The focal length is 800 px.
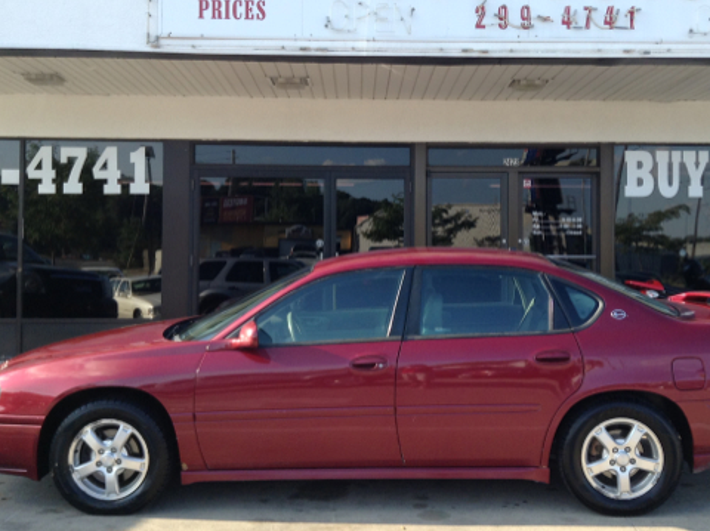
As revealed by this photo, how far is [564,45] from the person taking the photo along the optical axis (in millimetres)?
7416

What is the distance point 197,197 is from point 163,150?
2.30ft

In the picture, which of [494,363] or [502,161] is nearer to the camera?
[494,363]

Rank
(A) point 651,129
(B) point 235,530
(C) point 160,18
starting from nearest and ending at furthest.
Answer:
(B) point 235,530
(C) point 160,18
(A) point 651,129

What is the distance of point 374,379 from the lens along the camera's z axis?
4.65m

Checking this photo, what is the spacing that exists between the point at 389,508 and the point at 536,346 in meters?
1.37

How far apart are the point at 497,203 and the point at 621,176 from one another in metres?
1.58

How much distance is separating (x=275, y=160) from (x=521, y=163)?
3047 millimetres

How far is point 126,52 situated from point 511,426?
16.9ft

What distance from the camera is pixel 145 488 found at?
479 centimetres

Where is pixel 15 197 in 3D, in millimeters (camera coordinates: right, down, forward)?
(-4082, -824, 9755)

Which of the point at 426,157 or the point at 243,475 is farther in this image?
the point at 426,157

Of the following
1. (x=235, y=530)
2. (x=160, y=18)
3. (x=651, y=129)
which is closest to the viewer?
(x=235, y=530)

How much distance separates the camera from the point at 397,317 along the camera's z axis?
481 cm

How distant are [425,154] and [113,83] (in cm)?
372

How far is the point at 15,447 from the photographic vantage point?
4.81 metres

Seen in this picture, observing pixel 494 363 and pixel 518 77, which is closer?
pixel 494 363

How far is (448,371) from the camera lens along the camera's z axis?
465 cm

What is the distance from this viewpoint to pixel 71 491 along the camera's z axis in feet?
15.8

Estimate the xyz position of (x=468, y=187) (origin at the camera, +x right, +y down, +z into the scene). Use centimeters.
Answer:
(142, -98, 987)

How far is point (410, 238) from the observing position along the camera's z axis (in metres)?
9.86

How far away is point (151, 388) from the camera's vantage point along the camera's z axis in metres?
4.70

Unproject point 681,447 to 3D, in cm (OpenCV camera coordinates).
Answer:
(193, 107, 465)
